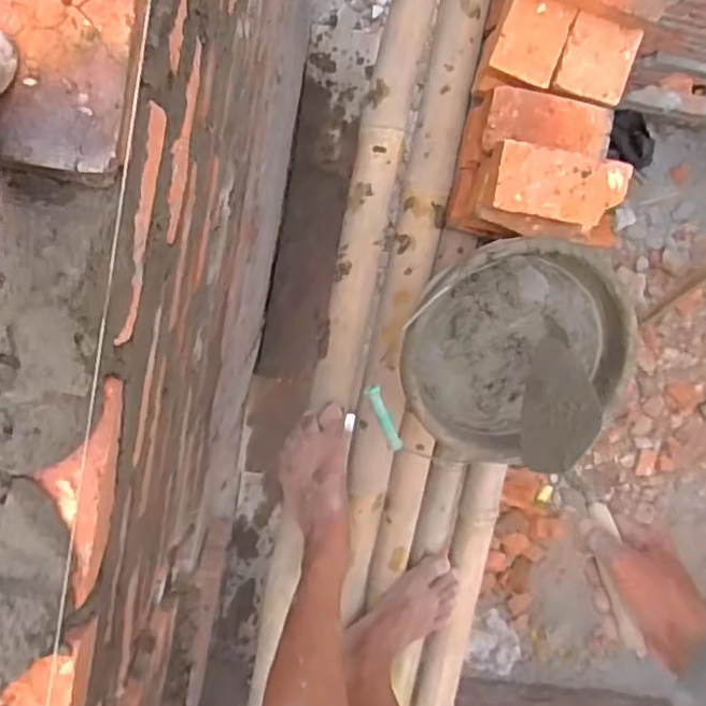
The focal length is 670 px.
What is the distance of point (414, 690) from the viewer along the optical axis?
3.736ft

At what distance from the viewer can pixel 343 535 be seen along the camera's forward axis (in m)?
0.95

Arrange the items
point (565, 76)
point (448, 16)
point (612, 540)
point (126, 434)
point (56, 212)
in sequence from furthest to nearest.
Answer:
point (448, 16) > point (565, 76) > point (612, 540) > point (126, 434) > point (56, 212)

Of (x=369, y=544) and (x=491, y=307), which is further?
(x=369, y=544)

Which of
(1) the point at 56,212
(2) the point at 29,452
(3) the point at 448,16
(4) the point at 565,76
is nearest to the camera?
(1) the point at 56,212

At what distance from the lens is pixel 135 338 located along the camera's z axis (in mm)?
476

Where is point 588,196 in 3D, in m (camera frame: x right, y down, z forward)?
(0.285, -0.190, 0.800)

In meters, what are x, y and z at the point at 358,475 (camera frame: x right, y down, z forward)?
(0.010, 0.186, 1.042)

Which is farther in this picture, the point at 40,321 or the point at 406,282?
the point at 406,282

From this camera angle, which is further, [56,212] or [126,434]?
[126,434]

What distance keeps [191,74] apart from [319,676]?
62.2 centimetres

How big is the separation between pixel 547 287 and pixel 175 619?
791 mm

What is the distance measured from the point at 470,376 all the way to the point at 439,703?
60.9cm

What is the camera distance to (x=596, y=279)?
0.85 m

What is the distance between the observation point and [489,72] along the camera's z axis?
2.670 ft

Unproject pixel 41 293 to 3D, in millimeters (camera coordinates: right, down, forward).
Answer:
(-174, -34, 373)

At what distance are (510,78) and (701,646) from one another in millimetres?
630

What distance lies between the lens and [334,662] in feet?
2.56

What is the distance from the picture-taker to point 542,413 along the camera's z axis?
0.72 meters

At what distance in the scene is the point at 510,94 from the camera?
0.81 m

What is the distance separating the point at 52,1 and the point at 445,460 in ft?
2.86

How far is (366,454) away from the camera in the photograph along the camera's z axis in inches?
40.93

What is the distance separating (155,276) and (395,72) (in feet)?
1.95
